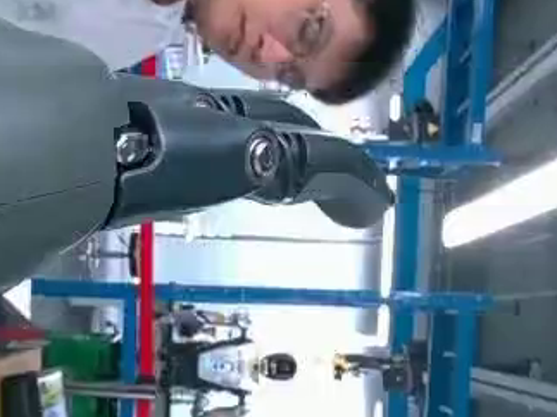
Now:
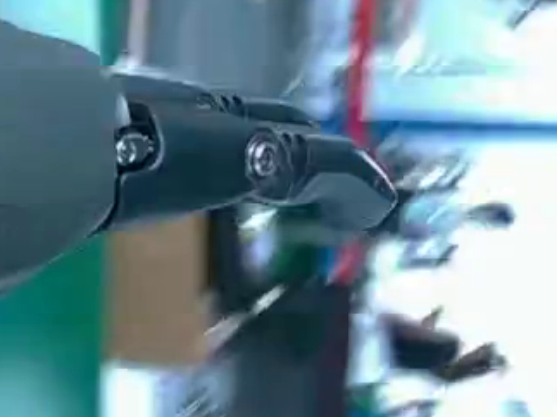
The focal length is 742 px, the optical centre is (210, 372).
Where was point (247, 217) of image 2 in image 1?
[44, 389]
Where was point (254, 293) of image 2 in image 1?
out of view
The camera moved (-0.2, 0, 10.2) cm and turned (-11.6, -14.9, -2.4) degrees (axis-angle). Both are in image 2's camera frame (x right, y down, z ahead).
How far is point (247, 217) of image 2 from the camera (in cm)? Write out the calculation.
In image 1: (44, 389)
Lens distortion: small
With the camera's turn undone = (44, 389) rotated by (11.6, 14.9, 2.4) degrees = (242, 235)
Disparity in y = 235 − 217 = 18 px
Pixels from centre = 235 − 372 = -137 px
Depth = (focal length × move down − pixels from centre × move ahead) ÷ disparity = (742 × 0 − (-137) × 10.2) ÷ 18 = (0 − (-1397.4)) ÷ 18 = 1397.4 ÷ 18 = 77.6 cm
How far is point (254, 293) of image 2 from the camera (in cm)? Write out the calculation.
In image 1: out of view, so can't triangulate
Depth by eye ≈ 81.8 cm
